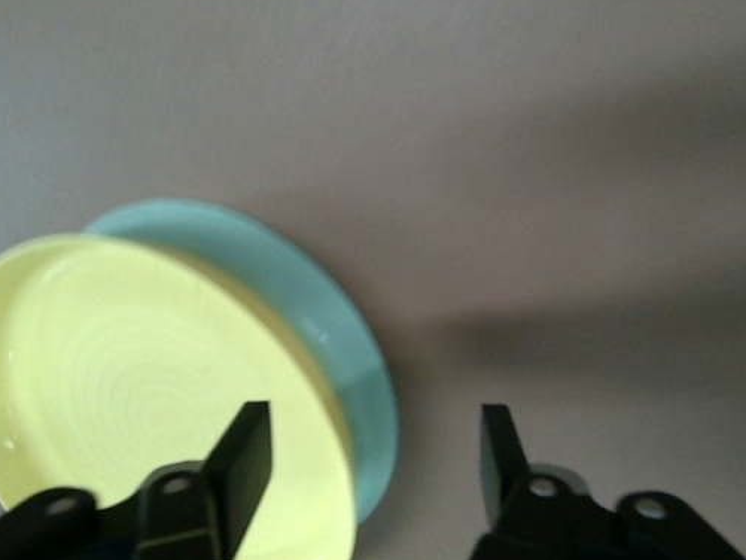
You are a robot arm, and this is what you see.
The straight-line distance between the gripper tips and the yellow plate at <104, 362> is 15.5 centimetres.
